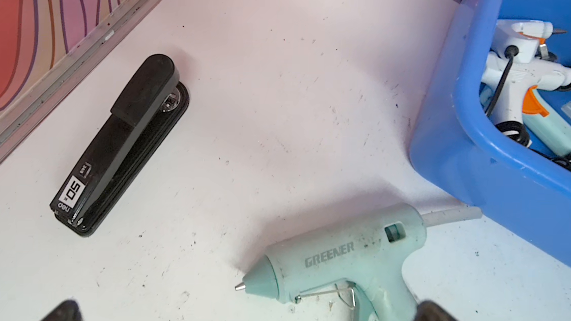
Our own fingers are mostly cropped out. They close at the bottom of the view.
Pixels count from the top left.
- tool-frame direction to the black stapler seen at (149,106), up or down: Down.
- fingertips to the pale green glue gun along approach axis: 0.14 metres.
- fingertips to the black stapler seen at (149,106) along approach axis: 0.19 metres.
